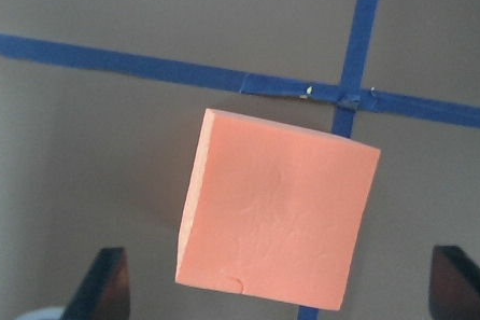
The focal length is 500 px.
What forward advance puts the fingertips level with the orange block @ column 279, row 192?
1.9 cm
